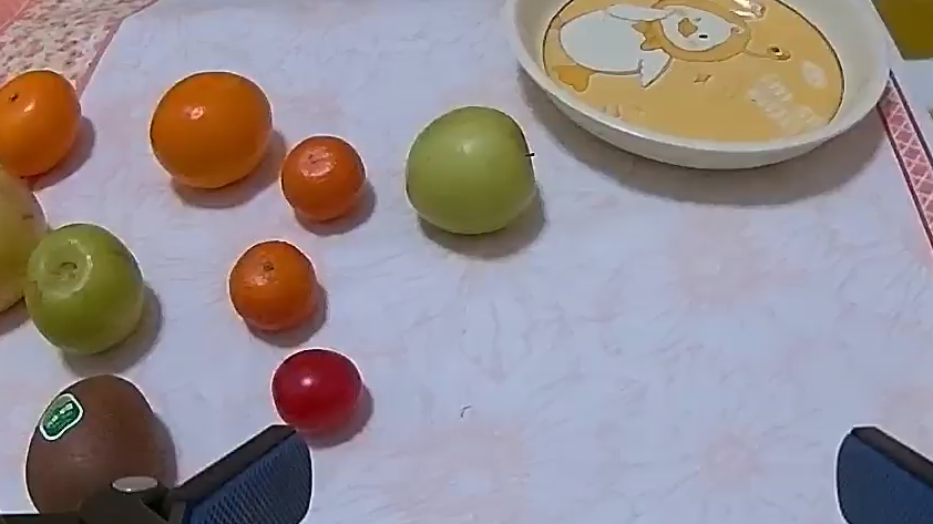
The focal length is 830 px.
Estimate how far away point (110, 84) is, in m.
0.425
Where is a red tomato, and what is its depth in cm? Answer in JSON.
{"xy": [319, 389], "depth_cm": 28.5}
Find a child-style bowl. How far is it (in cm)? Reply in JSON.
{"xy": [688, 44], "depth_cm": 44.2}
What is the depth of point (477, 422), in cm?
30.3
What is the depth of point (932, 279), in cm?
34.7
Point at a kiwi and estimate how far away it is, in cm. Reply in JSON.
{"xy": [98, 434], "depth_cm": 24.8}
